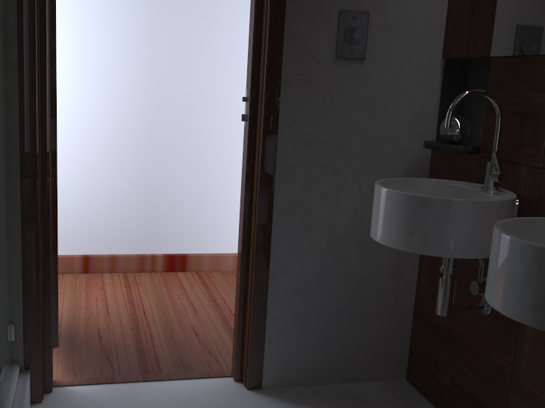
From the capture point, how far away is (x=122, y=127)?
147 inches

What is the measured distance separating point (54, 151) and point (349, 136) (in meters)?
1.05

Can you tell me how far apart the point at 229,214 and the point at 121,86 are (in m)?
0.98

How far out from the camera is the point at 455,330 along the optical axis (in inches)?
92.3

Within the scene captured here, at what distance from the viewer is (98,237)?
12.5ft

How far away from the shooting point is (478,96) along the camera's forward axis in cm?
244

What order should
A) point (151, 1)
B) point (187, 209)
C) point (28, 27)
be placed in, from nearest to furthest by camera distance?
point (28, 27)
point (151, 1)
point (187, 209)

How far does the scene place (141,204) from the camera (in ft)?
12.6

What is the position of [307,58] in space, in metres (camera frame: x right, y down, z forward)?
(0.12, -0.51, 2.33)

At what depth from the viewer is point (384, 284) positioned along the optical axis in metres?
2.58

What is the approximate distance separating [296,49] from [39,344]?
1.36 meters

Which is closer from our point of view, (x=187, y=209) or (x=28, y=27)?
(x=28, y=27)

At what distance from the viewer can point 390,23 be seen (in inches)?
94.0

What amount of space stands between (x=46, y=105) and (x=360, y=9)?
113cm

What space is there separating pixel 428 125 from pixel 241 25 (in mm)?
1684

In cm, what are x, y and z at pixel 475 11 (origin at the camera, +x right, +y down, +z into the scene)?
(68, -64, 226)

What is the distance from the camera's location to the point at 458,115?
2324 millimetres

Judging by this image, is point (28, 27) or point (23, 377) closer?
point (28, 27)

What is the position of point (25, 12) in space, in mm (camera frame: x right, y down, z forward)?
(-768, -597, 2051)

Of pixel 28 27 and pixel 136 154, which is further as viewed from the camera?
pixel 136 154

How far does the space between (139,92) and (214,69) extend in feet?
1.47

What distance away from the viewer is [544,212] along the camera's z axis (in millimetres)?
1912

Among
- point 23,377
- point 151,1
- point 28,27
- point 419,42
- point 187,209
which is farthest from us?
point 187,209
